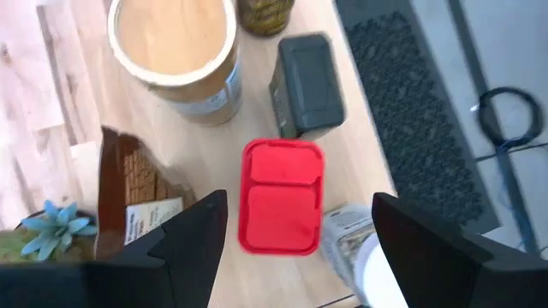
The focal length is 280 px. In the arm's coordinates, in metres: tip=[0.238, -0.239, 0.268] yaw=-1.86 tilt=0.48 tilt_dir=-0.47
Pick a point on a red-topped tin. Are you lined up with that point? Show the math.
Red-topped tin: pixel (281, 197)
Going straight down, the gripper lands at: (292, 200)
Error right in the image ≈ -0.006 m
Error up in the image ≈ 0.001 m
Image right, in the arm's axes = (cos(yaw), sin(yaw)) = (cos(-1.86), sin(-1.86)) = (-0.285, -0.958)
Image up, in the arm's axes = (-sin(yaw), cos(yaw)) = (0.958, -0.285)
Move = error right × image right + error up × image up = -0.006 × (-0.285, -0.958) + 0.001 × (0.958, -0.285) = (0.003, 0.005) m
Target = tip + move = (0.238, -0.239) + (0.003, 0.005) = (0.241, -0.234) m
Length of the move = √(0.003² + 0.005²) = 0.006 m
Lined up (within 0.02 m)? 0.006 < 0.02, so yes
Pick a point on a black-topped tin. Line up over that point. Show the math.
Black-topped tin: pixel (308, 81)
Going straight down, the gripper lands at: (292, 200)
Error right in the image ≈ 0.012 m
Error up in the image ≈ 0.067 m
Image right, in the arm's axes = (cos(yaw), sin(yaw)) = (cos(-1.86), sin(-1.86)) = (-0.285, -0.958)
Image up, in the arm's axes = (-sin(yaw), cos(yaw)) = (0.958, -0.285)
Move = error right × image right + error up × image up = 0.012 × (-0.285, -0.958) + 0.067 × (0.958, -0.285) = (0.061, -0.031) m
Target = tip + move = (0.238, -0.239) + (0.061, -0.031) = (0.299, -0.270) m
Length of the move = √(0.061² + (-0.031)²) = 0.068 m
Lined up before moving (within 0.02 m)? 0.068 ≥ 0.02, so no
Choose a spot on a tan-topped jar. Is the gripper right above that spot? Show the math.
Tan-topped jar: pixel (175, 43)
Going straight down, the gripper lands at: (292, 200)
Error right in the image ≈ -0.056 m
Error up in the image ≈ 0.072 m
Image right, in the arm's axes = (cos(yaw), sin(yaw)) = (cos(-1.86), sin(-1.86)) = (-0.285, -0.958)
Image up, in the arm's axes = (-sin(yaw), cos(yaw)) = (0.958, -0.285)
Move = error right × image right + error up × image up = -0.056 × (-0.285, -0.958) + 0.072 × (0.958, -0.285) = (0.085, 0.033) m
Target = tip + move = (0.238, -0.239) + (0.085, 0.033) = (0.323, -0.206) m
Length of the move = √(0.085² + 0.033²) = 0.091 m
Lined up (within 0.02 m)? 0.091 ≥ 0.02, so no
